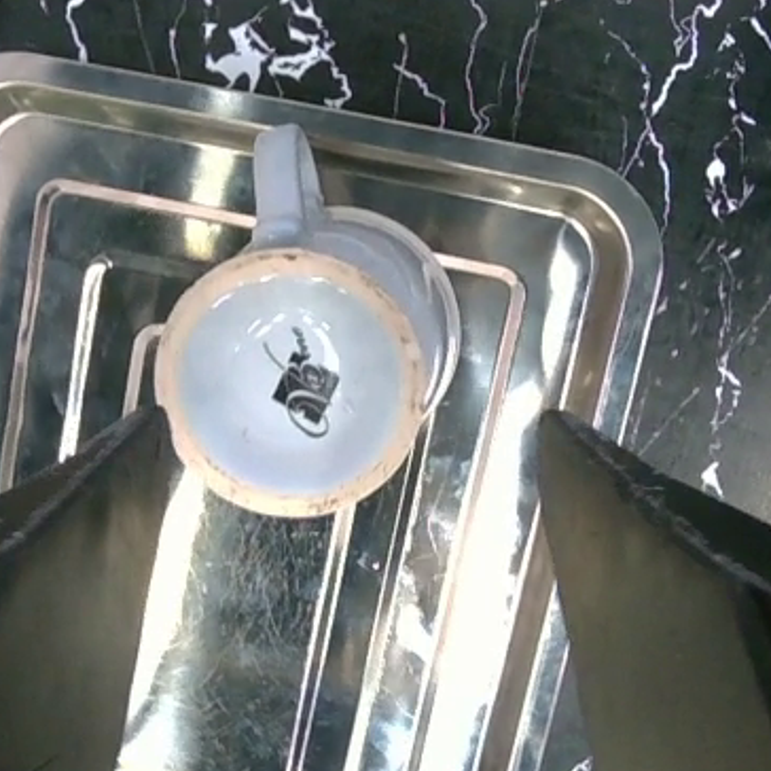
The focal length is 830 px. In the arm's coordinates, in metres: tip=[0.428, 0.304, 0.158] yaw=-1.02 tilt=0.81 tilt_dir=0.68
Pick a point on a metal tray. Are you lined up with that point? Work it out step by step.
Metal tray: at (356, 661)
Spot straight below the gripper: (381, 389)
Offset right in the picture ≈ -0.020 m
Offset up in the picture ≈ -0.117 m
Picture right, in the arm's axes = (cos(yaw), sin(yaw)) = (cos(-1.02), sin(-1.02)) = (0.523, -0.852)
Picture up, in the arm's axes = (-sin(yaw), cos(yaw)) = (0.852, 0.523)
Move = offset right × picture right + offset up × picture up = -0.020 × (0.523, -0.852) + (-0.117) × (0.852, 0.523) = (-0.110, -0.044) m
New position = tip + move = (0.428, 0.304) + (-0.110, -0.044) = (0.318, 0.260) m
Length of the move = √((-0.110)² + (-0.044)²) = 0.118 m
Lined up (within 0.02 m)? 0.118 ≥ 0.02, so no
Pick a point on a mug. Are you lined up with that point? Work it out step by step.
Mug: at (308, 352)
Spot straight below the gripper: (381, 389)
Offset right in the picture ≈ -0.018 m
Offset up in the picture ≈ 0.009 m
Picture right, in the arm's axes = (cos(yaw), sin(yaw)) = (cos(-1.02), sin(-1.02)) = (0.523, -0.852)
Picture up, in the arm's axes = (-sin(yaw), cos(yaw)) = (0.852, 0.523)
Move = offset right × picture right + offset up × picture up = -0.018 × (0.523, -0.852) + 0.009 × (0.852, 0.523) = (-0.002, 0.020) m
New position = tip + move = (0.428, 0.304) + (-0.002, 0.020) = (0.426, 0.324) m
Length of the move = √((-0.002)² + 0.020²) = 0.02010 m
Lined up (within 0.02 m)? 0.02010 ≥ 0.02, so no
